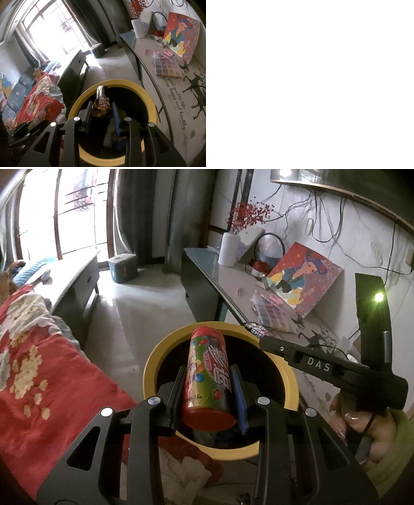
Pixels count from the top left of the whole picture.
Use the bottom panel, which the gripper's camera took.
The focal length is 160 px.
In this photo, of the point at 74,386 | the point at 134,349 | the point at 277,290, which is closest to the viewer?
the point at 74,386

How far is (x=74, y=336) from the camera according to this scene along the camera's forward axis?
66.4 cm

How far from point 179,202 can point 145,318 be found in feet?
3.76

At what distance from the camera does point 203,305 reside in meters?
0.86

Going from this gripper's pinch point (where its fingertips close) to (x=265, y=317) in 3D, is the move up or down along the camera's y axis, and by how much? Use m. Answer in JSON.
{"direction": "up", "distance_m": 0.085}

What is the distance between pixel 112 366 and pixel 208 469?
83.4 centimetres

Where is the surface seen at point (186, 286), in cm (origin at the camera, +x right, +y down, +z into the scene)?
(-15.3, -34.4, 112.1)

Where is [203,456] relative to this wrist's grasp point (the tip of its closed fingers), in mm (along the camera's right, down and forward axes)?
(-4, 100, 6)

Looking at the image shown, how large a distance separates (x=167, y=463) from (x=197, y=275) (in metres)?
0.85

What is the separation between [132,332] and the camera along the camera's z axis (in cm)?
97.5

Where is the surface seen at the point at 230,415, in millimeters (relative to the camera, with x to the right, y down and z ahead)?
(13, 43, 76)

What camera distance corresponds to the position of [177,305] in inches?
48.64

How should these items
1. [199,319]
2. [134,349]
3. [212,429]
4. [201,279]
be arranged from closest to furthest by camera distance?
[212,429] < [201,279] < [134,349] < [199,319]

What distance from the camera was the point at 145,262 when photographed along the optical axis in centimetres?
168.9

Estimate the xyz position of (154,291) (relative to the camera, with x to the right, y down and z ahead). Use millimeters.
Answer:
(-470, -375, 1345)

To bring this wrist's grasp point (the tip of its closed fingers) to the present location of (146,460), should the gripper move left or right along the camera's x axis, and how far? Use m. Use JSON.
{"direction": "left", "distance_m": 0.021}

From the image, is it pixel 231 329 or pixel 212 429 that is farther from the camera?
pixel 231 329

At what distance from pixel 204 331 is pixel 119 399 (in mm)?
113

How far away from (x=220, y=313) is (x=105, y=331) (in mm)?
791

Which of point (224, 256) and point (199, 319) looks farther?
point (199, 319)

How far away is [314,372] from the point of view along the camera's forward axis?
9.8 cm

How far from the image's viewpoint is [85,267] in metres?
0.79

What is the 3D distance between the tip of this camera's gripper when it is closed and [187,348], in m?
0.20

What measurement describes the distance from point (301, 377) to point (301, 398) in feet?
0.21

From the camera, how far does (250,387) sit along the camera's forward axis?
9.0 cm

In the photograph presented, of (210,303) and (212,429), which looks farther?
(210,303)

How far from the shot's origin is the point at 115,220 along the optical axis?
1.15 meters
